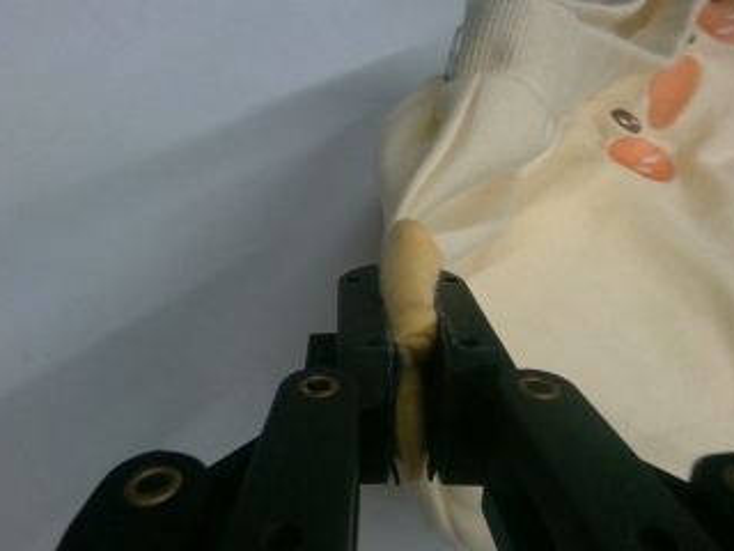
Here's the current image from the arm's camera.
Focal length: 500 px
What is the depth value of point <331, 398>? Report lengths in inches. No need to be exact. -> 3 inches
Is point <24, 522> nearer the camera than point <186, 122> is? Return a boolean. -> true
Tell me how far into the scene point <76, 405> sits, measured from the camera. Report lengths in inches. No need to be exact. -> 5 inches
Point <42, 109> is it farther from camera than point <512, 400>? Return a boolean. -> true
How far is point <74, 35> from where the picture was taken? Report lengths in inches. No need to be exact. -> 7 inches
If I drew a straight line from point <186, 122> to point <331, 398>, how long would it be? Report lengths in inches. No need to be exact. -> 6 inches
